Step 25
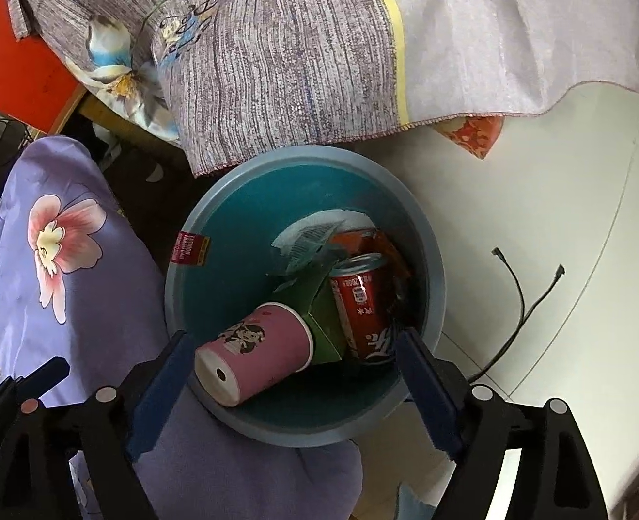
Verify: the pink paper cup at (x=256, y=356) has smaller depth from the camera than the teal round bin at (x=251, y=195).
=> Yes.
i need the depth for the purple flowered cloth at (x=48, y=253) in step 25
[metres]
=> 0.212
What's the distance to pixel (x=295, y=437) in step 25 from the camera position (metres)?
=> 0.184
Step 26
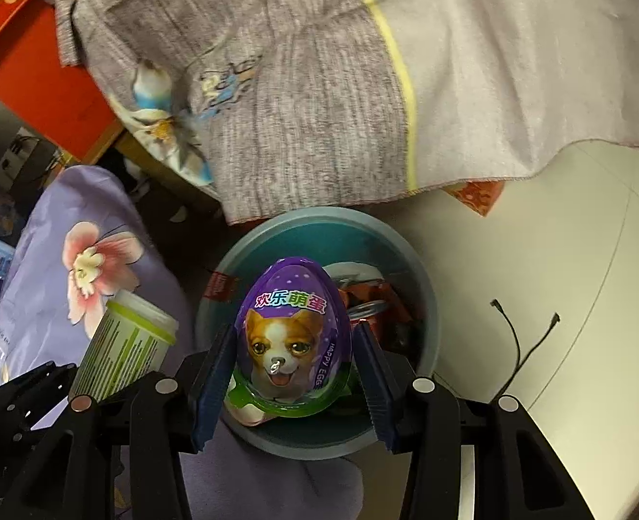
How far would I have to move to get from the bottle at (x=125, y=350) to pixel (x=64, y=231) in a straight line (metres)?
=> 0.325
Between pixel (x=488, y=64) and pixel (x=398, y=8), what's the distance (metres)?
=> 0.115
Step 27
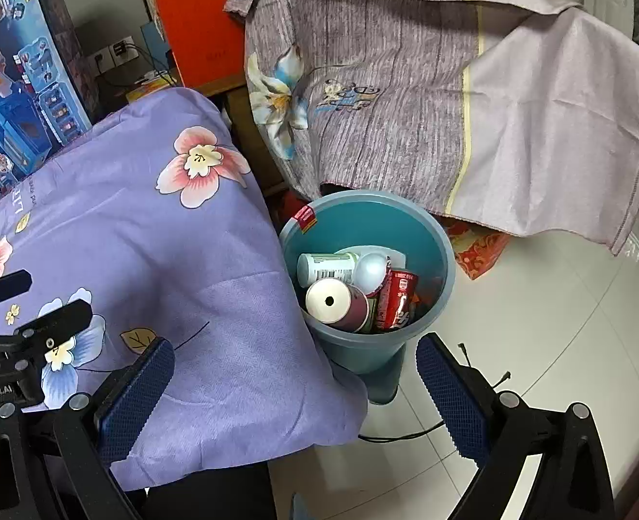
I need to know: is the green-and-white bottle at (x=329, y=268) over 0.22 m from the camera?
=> Yes.
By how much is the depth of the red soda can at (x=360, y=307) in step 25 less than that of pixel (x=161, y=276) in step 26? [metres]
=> 0.056
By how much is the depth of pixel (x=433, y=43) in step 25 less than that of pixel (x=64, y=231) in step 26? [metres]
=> 0.109
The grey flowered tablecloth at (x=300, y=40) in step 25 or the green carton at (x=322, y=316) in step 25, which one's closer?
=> grey flowered tablecloth
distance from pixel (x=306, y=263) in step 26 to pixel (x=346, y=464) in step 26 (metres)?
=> 0.232
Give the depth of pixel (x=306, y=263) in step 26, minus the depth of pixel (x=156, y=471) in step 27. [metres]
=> -0.052
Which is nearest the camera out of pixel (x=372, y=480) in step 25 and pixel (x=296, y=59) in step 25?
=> pixel (x=296, y=59) in step 25
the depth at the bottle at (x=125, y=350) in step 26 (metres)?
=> 0.140
